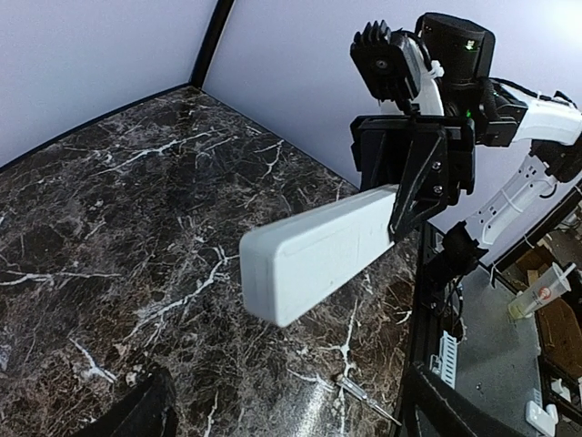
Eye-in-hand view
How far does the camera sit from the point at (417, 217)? about 19.3 centimeters
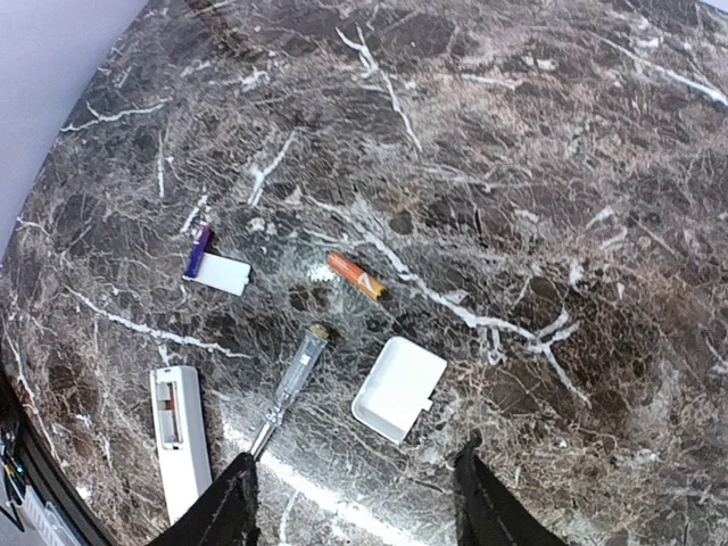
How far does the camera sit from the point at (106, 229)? about 35.6 centimeters
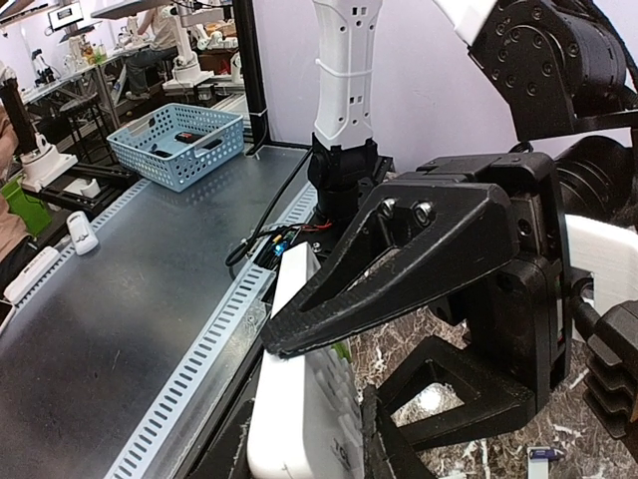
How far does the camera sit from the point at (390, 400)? about 13.5 centimeters
